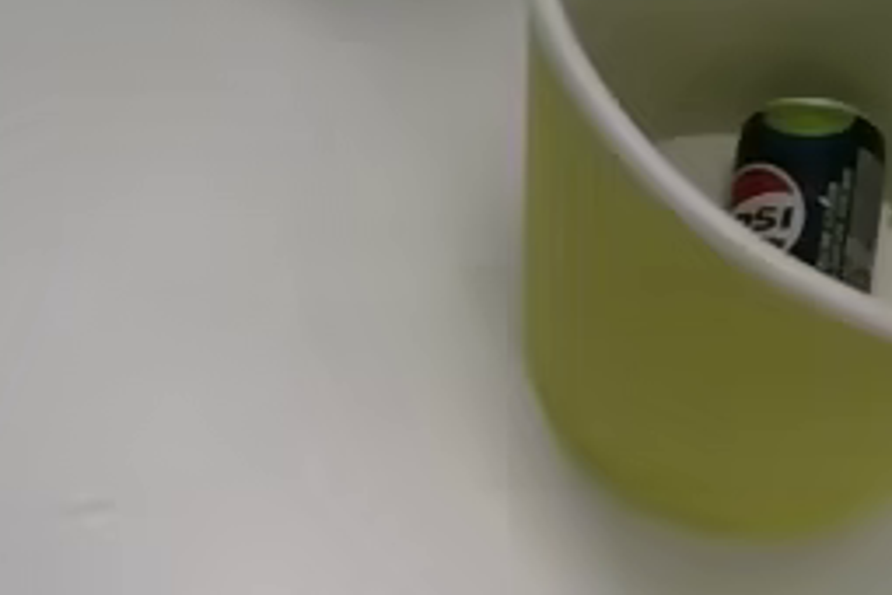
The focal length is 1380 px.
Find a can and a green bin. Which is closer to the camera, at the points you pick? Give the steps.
Can: at (806, 183), depth ~ 44.3 cm
Green bin: at (701, 411), depth ~ 34.6 cm
Comparison: 34.6 < 44.3
Closer: green bin
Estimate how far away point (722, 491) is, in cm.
40.8
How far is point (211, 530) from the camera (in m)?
0.451
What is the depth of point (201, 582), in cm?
44.4
